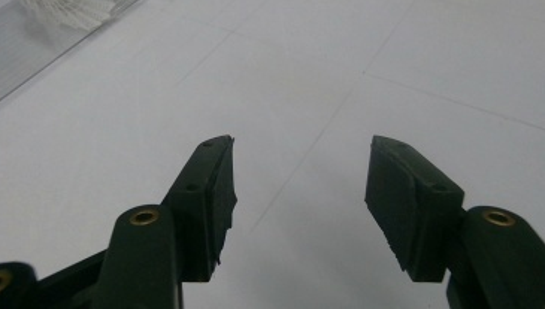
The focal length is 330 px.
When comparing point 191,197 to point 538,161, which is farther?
point 538,161

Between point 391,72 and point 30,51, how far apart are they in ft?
1.060

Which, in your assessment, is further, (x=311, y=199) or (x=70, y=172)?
(x=70, y=172)

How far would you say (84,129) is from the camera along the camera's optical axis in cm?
23.6

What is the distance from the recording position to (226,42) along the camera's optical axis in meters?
0.270

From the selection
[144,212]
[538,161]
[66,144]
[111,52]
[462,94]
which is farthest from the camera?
[111,52]

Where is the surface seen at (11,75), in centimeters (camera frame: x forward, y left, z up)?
(28.7, 23.1, 7.0)

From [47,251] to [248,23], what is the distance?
0.224 metres

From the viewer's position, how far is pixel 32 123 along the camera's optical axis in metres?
0.249

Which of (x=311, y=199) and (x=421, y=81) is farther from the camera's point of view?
(x=421, y=81)

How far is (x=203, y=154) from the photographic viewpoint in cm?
9.1

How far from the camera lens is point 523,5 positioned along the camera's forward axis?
246mm

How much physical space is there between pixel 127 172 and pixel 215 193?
15.2cm

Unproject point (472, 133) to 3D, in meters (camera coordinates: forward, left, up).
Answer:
(0.187, -0.117, 0.012)

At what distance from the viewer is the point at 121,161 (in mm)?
213

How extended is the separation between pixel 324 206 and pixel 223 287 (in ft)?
0.215

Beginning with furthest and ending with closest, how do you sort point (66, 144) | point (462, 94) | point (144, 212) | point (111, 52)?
point (111, 52)
point (66, 144)
point (462, 94)
point (144, 212)

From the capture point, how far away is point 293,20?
27.6cm

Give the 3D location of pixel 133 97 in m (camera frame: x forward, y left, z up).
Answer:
(0.248, 0.106, 0.043)

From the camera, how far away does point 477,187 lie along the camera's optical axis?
16.8 cm

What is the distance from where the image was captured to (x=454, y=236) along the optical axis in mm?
71

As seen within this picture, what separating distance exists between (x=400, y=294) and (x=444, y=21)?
209 millimetres

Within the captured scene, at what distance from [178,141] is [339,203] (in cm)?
11.3
